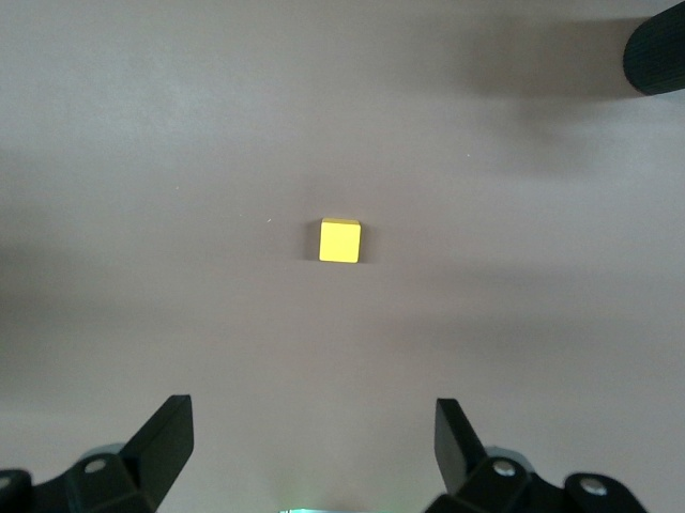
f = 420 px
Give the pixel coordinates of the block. (340, 241)
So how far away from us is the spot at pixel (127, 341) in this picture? 609mm
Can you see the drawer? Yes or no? no
